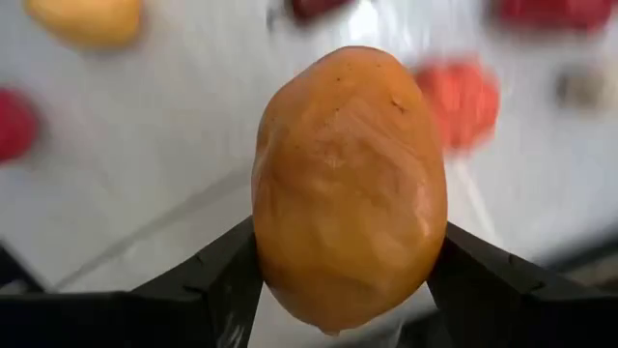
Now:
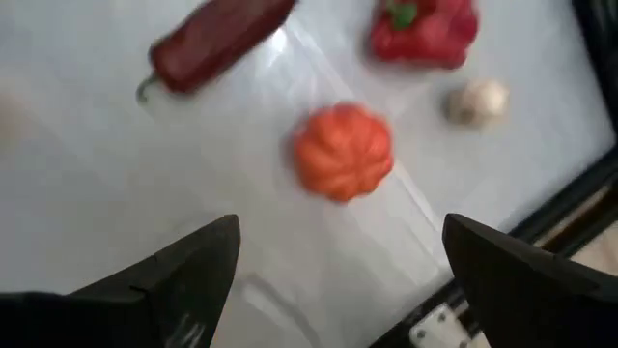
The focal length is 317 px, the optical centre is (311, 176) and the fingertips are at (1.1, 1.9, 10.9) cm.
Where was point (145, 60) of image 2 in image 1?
out of view
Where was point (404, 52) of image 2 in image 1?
[535, 16]
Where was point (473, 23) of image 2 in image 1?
out of view
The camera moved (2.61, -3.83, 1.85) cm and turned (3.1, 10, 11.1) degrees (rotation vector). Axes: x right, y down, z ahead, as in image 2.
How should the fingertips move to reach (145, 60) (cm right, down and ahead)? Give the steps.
In image 1: out of view, so can't triangulate
Estimated depth ~ 23.7 cm
Right of the camera ~ -12.6 cm
Down from the camera ~ -8.8 cm
Offset = (right, down, depth) - fingertips = (-12.6, -8.8, 23.7) - (1.1, 1.9, 10.9) = (-13.7, -10.7, 12.8) cm
If I closed now, would that point be between the fingertips? no
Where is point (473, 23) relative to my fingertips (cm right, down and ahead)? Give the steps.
In image 1: out of view, so can't triangulate
Estimated depth ~ 23.7 cm
Right of the camera ~ 12.2 cm
Down from the camera ~ -11.6 cm
Offset = (right, down, depth) - fingertips = (12.2, -11.6, 23.7) - (1.1, 1.9, 10.9) = (11.1, -13.5, 12.8) cm
If I closed now, would that point be between the fingertips? no
